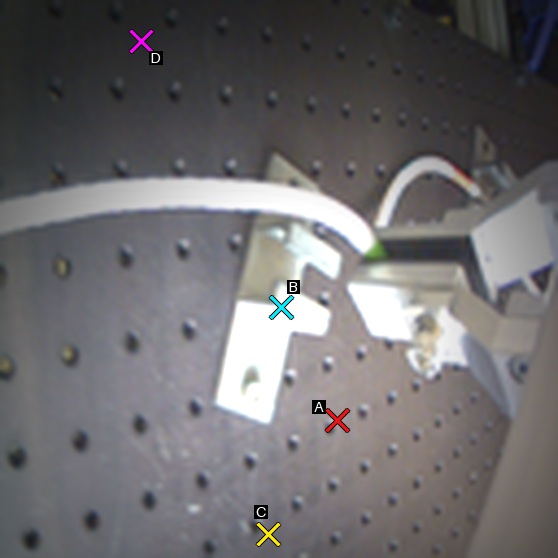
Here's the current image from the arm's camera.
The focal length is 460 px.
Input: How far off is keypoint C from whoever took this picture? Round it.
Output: The range from the camera to keypoint C is 0.21 metres.
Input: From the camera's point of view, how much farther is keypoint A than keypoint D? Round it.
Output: From the camera, keypoint A is more distant than keypoint D by 0.06 metres.
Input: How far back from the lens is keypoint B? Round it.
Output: Keypoint B lies at roughly 0.18 metres from the camera.
